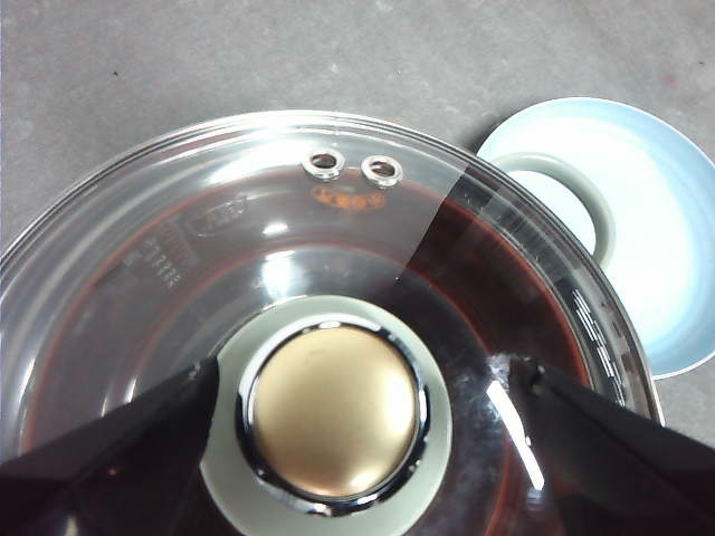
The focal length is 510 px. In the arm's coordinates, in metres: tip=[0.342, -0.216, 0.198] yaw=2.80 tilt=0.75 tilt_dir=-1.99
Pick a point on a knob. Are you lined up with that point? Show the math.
Knob: pixel (335, 412)
Spot straight below the gripper: (365, 371)
Error right in the image ≈ -0.007 m
Error up in the image ≈ -0.012 m
Image right, in the arm's axes = (cos(yaw), sin(yaw)) = (cos(2.80), sin(2.80)) = (-0.942, 0.335)
Image up, in the arm's axes = (-sin(yaw), cos(yaw)) = (-0.335, -0.942)
Move = error right * image right + error up * image up = -0.007 * (-0.942, 0.335) + (-0.012) * (-0.335, -0.942) = (0.011, 0.009) m
Target = tip + move = (0.342, -0.216) + (0.011, 0.009) = (0.353, -0.207) m
Length of the move = sqrt(0.011^2 + 0.009^2) = 0.014 m
Lined up (within 0.02 m)? 0.014 < 0.02, so yes
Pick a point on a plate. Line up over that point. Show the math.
Plate: pixel (625, 223)
Spot straight below the gripper: (365, 371)
Error right in the image ≈ 0.199 m
Error up in the image ≈ 0.143 m
Image right, in the arm's axes = (cos(yaw), sin(yaw)) = (cos(2.80), sin(2.80)) = (-0.942, 0.335)
Image up, in the arm's axes = (-sin(yaw), cos(yaw)) = (-0.335, -0.942)
Move = error right * image right + error up * image up = 0.199 * (-0.942, 0.335) + 0.143 * (-0.335, -0.942) = (-0.235, -0.068) m
Target = tip + move = (0.342, -0.216) + (-0.235, -0.068) = (0.107, -0.284) m
Length of the move = sqrt((-0.235)^2 + (-0.068)^2) = 0.245 m
Lined up to begin with (within 0.02 m)? 0.245 >= 0.02, so no
